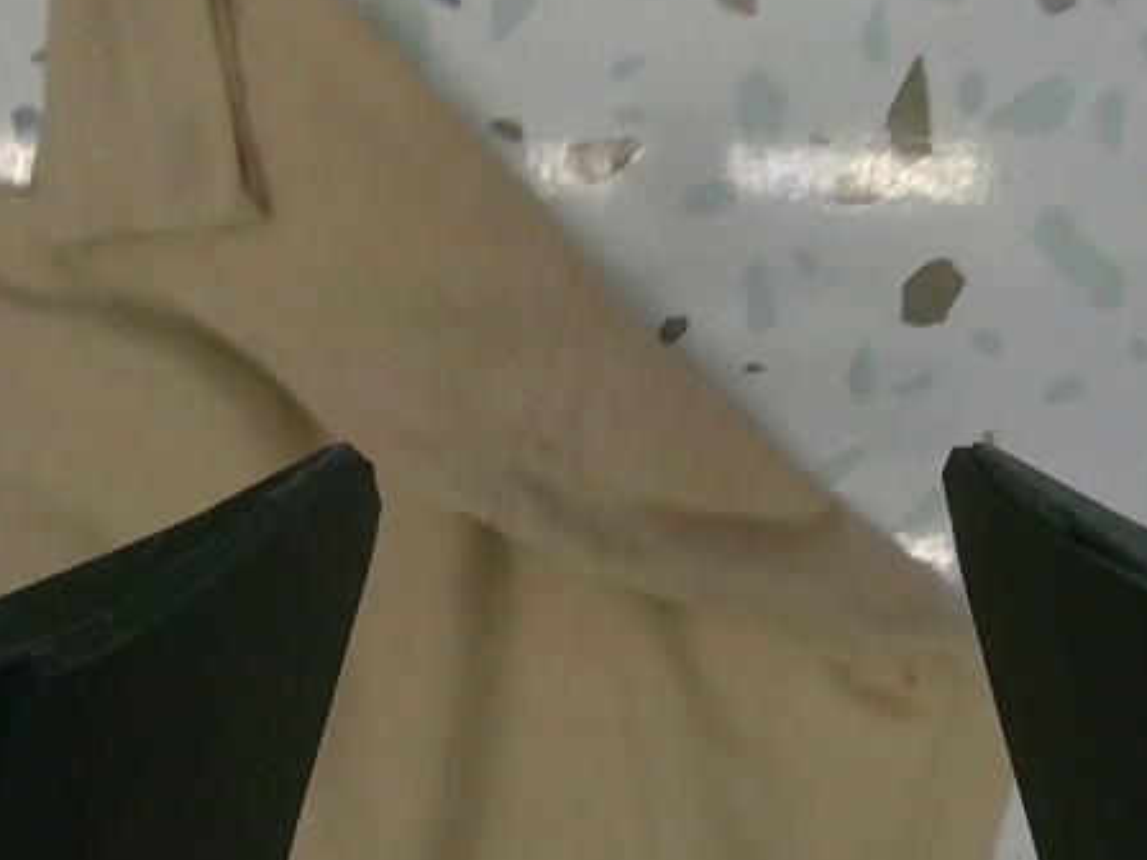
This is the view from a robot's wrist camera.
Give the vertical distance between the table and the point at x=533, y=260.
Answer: 0.0 cm
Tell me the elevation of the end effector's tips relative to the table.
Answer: 11.4 cm
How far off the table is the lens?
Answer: 25.9 cm
